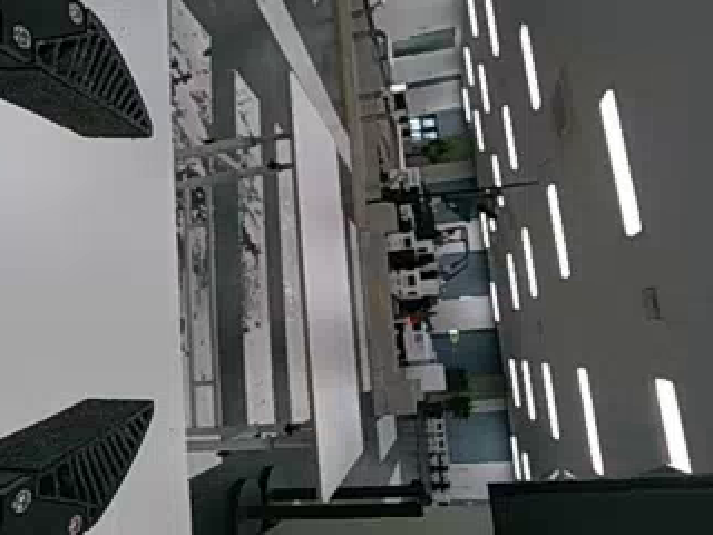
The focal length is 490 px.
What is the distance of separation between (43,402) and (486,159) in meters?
6.46

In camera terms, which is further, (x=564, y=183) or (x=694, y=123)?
(x=564, y=183)

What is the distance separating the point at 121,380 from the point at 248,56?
396.8cm

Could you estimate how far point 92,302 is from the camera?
1.725 feet

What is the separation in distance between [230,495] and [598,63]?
3.94 m

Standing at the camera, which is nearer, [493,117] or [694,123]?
[694,123]

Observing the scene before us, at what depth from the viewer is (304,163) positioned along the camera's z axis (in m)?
1.86

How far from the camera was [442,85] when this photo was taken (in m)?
6.59

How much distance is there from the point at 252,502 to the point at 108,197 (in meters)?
2.52

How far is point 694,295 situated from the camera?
2913 millimetres

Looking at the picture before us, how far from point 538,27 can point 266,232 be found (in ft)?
11.58

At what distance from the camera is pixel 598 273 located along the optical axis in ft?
14.13

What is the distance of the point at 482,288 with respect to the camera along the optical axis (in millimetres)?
7203

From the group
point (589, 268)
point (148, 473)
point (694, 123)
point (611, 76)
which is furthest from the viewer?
point (589, 268)

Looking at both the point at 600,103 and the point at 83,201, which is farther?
the point at 600,103

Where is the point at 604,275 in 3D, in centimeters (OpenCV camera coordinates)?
(207.1, 6.5, 417.1)

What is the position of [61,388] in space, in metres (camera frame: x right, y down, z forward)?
(-0.295, 0.122, 0.463)

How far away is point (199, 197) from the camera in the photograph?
8.764 feet

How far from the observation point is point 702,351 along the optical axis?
288.2 centimetres

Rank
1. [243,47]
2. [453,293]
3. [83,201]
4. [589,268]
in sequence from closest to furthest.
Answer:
[83,201], [243,47], [589,268], [453,293]

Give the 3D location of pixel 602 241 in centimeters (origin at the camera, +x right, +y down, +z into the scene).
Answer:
(202.8, -21.3, 412.0)

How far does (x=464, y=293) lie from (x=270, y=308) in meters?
4.18

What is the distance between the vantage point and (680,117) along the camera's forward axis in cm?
282.8
